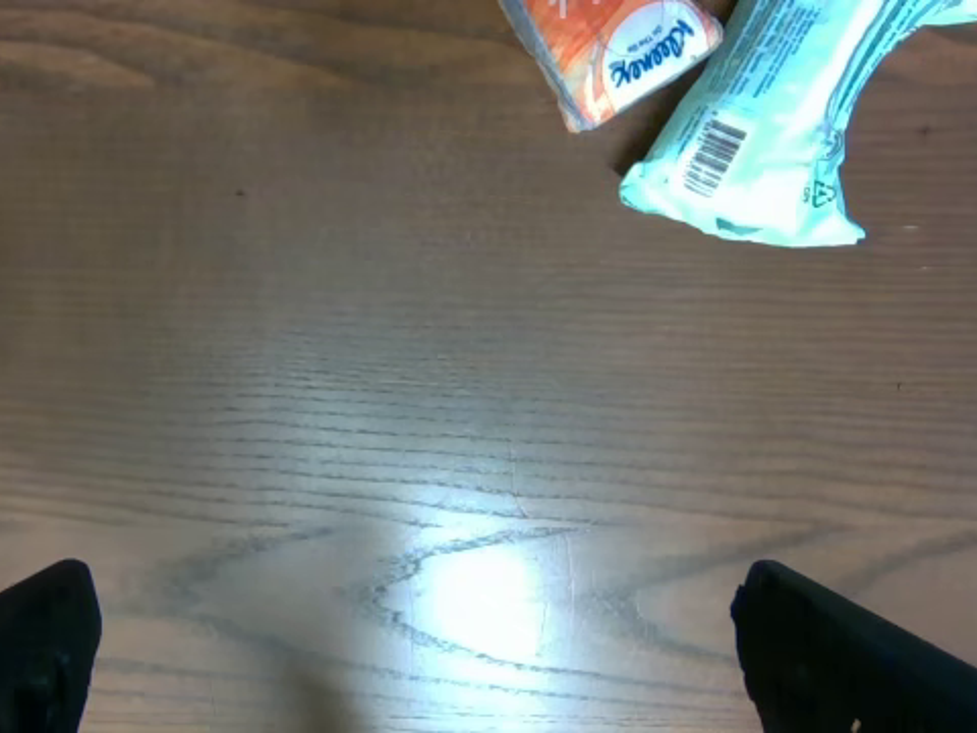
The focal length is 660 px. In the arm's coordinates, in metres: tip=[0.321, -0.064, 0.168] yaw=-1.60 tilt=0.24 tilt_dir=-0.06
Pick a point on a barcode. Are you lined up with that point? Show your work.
Barcode: at (719, 139)
Going straight down, the gripper lands at: (405, 356)
Offset right in the image ≈ 0.102 m
Offset up in the image ≈ 0.081 m
Image right, in the arm's axes = (cos(yaw), sin(yaw)) = (cos(-1.60), sin(-1.60)) = (-0.029, -1.000)
Image up, in the arm's axes = (-sin(yaw), cos(yaw)) = (1.000, -0.029)
Move = offset right × image right + offset up × image up = 0.102 × (-0.029, -1.000) + 0.081 × (1.000, -0.029) = (0.078, -0.104) m
Target = tip + move = (0.321, -0.064) + (0.078, -0.104) = (0.399, -0.168) m
Distance to move = √(0.078² + (-0.104)²) = 0.130 m
Lined up (within 0.02 m)? 0.130 ≥ 0.02, so no
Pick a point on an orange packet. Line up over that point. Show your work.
Orange packet: at (611, 47)
Going straight down, the gripper lands at: (405, 356)
Offset right in the image ≈ 0.064 m
Offset up in the image ≈ 0.108 m
Image right, in the arm's axes = (cos(yaw), sin(yaw)) = (cos(-1.60), sin(-1.60)) = (-0.029, -1.000)
Image up, in the arm's axes = (-sin(yaw), cos(yaw)) = (1.000, -0.029)
Move = offset right × image right + offset up × image up = 0.064 × (-0.029, -1.000) + 0.108 × (1.000, -0.029) = (0.106, -0.067) m
Target = tip + move = (0.321, -0.064) + (0.106, -0.067) = (0.427, -0.131) m
Distance to move = √(0.106² + (-0.067)²) = 0.125 m
Lined up to begin with (within 0.02 m)? 0.125 ≥ 0.02, so no
